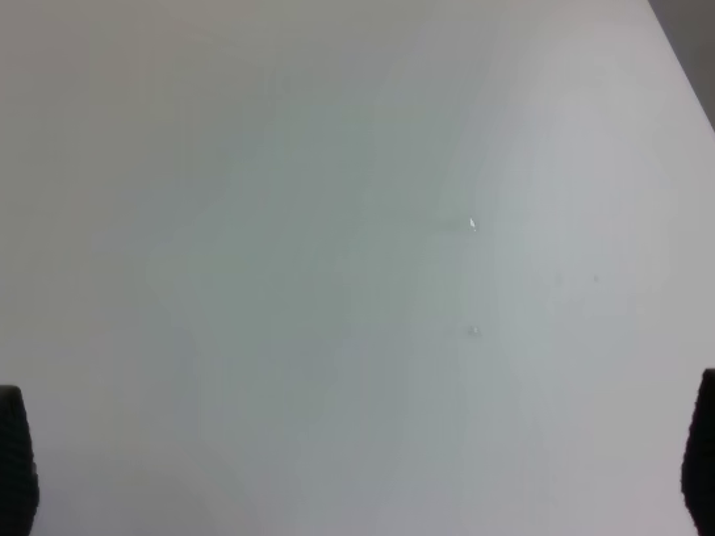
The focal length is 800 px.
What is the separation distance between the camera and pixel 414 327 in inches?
15.44

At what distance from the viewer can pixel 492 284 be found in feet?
1.355

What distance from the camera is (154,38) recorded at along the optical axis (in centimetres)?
50.3

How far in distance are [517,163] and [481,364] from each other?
14.0 centimetres

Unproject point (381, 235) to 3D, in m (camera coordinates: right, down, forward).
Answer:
(0.013, -0.017, 0.425)

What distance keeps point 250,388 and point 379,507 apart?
0.257 feet

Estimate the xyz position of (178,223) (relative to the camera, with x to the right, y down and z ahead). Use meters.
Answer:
(-0.094, -0.023, 0.418)

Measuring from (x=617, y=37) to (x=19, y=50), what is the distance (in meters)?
0.388

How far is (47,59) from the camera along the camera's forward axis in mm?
482

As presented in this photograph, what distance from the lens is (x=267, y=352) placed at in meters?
0.377

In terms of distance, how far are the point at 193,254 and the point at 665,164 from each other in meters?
0.280

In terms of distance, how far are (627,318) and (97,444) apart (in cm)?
25.9

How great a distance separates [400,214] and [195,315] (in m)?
0.125

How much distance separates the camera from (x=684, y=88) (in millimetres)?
522

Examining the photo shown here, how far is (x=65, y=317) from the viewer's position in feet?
1.241

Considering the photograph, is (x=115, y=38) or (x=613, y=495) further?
(x=115, y=38)

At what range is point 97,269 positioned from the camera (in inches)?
15.57

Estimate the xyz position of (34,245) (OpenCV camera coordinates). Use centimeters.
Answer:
(-16.2, -1.2, 40.1)

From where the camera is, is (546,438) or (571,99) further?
(571,99)

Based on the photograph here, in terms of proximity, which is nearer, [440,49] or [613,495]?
[613,495]

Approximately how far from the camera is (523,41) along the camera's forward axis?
537 millimetres
